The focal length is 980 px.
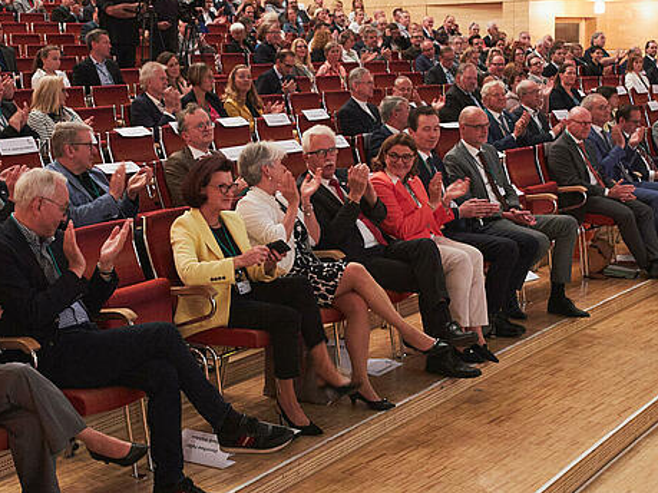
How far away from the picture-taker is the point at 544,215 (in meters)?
5.03

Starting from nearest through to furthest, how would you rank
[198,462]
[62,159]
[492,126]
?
[198,462] < [62,159] < [492,126]

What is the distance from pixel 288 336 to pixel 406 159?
3.82ft

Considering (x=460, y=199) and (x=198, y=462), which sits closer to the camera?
(x=198, y=462)

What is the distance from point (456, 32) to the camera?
1315 cm

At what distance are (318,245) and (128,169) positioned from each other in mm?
866

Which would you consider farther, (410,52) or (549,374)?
(410,52)

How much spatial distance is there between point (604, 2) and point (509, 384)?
13.9 meters

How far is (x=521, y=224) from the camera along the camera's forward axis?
4.87m

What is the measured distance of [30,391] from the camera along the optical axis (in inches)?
96.9

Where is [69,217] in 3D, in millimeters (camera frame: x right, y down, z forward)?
(-951, -107, 3588)

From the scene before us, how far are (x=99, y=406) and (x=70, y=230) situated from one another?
1.68 feet

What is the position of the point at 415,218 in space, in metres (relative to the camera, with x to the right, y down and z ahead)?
(0.36, -0.12, 4.14)

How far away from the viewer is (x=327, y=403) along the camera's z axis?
361cm

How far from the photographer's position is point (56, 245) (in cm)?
294

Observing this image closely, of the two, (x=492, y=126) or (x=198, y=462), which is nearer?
(x=198, y=462)

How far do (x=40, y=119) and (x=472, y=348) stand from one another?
2466 millimetres

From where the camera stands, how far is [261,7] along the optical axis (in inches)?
497

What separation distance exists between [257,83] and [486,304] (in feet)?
12.3

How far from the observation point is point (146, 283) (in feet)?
10.8

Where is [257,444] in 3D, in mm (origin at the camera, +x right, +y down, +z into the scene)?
(-227, 629, 3095)

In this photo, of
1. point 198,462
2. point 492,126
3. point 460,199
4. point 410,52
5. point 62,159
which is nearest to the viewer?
point 198,462

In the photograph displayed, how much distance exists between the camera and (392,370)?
4029mm
